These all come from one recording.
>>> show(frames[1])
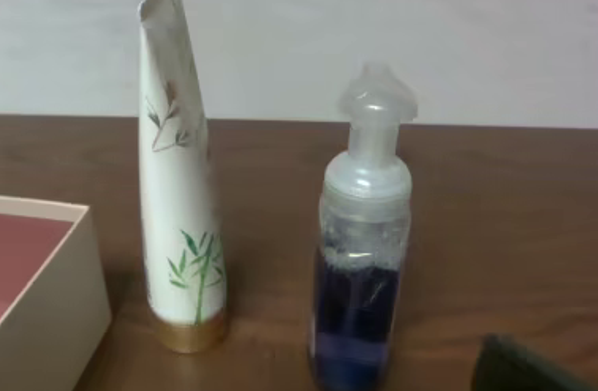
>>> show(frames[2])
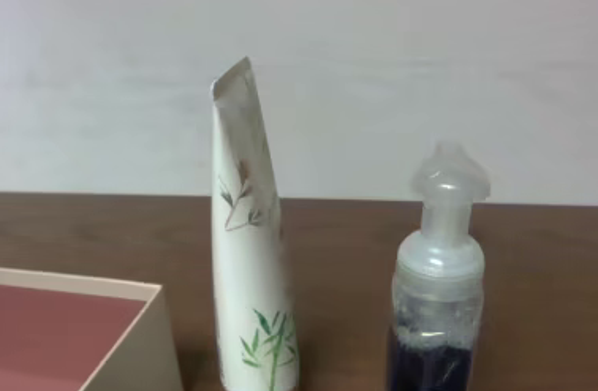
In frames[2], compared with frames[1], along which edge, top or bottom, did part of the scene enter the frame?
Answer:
top
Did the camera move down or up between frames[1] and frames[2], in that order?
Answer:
up
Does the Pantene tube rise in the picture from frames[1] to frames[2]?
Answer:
no
